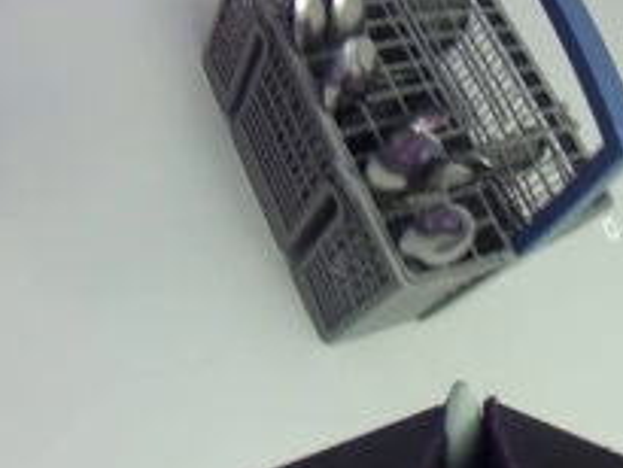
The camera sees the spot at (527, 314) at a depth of 46 cm.
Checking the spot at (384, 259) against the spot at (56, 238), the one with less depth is the spot at (384, 259).
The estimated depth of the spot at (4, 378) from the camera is 34 cm.
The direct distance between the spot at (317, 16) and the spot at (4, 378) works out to 25 cm.
